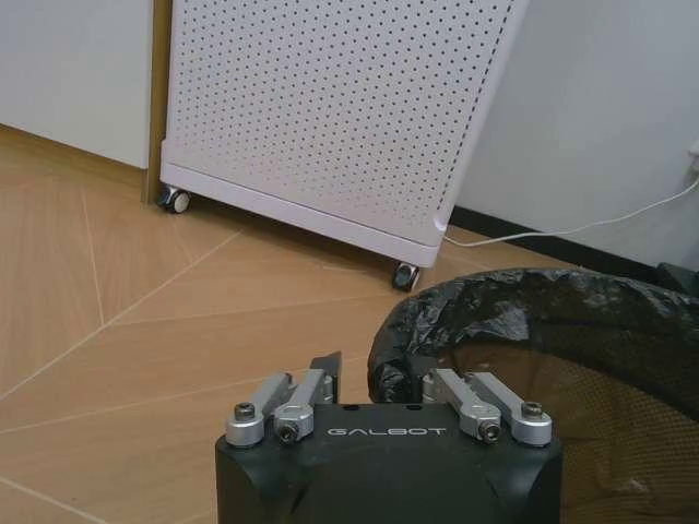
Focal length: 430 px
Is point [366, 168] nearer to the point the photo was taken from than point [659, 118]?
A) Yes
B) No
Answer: A) Yes
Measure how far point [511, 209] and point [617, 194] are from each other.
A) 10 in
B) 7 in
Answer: A) 10 in
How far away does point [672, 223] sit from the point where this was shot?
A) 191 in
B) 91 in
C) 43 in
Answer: C) 43 in
